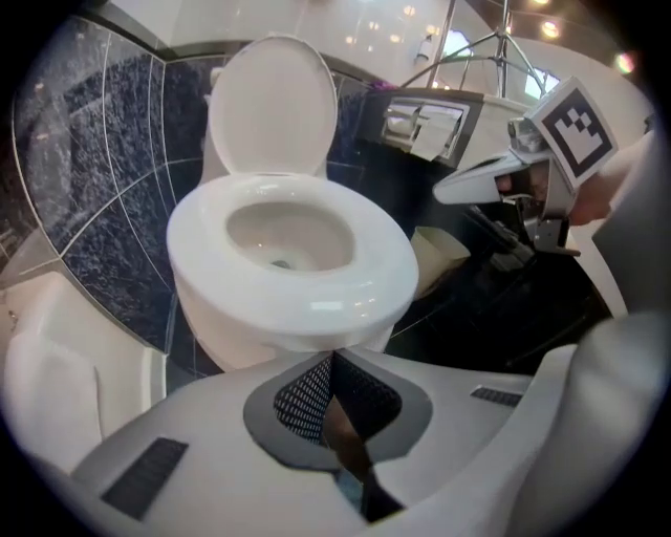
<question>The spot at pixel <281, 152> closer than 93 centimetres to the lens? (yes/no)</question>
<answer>Yes</answer>
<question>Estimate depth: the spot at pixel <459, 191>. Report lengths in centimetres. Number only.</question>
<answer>12.8</answer>
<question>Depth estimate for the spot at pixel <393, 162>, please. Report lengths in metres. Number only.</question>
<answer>0.738</answer>
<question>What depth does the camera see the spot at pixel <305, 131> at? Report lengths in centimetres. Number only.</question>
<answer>37.2</answer>
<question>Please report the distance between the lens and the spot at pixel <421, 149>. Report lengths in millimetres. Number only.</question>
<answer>373</answer>
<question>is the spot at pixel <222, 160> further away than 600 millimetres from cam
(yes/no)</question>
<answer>No</answer>
